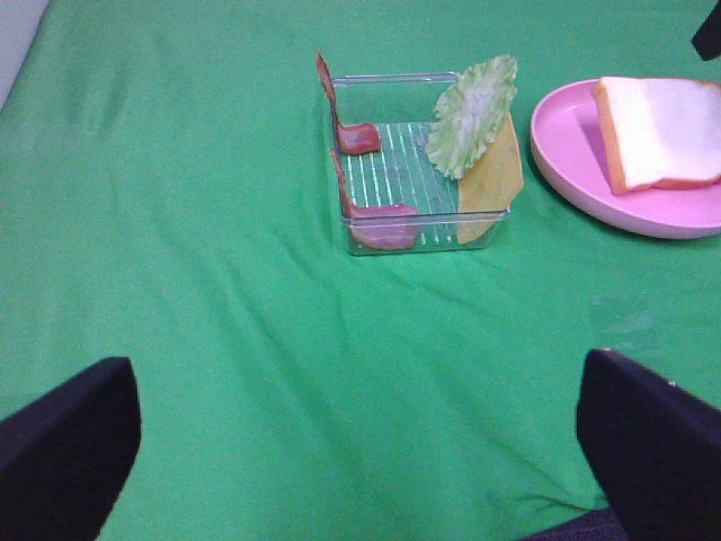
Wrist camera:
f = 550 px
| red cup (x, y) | red cup not found |
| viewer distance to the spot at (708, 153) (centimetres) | 51 |
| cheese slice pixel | (493, 192) |
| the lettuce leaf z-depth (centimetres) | 49 |
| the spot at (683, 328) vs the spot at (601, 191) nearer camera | spot at (683, 328) |
